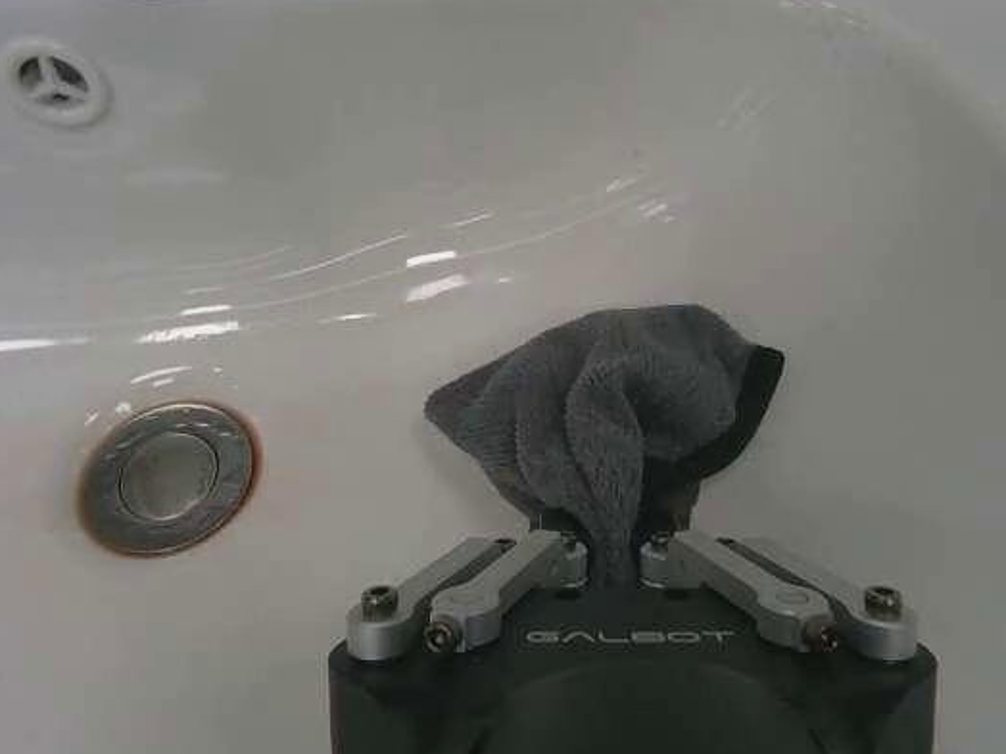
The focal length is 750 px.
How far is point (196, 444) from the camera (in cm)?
27.7
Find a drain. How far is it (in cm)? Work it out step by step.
Position in the image: (167, 478)
Endpoints: (83, 478), (252, 478)
Size in pixels = 252 - 83 = 169 px
Real size: about 6.0 cm
Depth = focal length * real size / size in pixels = 750 * 6.0 / 169 = 26.6 cm
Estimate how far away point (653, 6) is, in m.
0.247
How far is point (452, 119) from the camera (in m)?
0.262
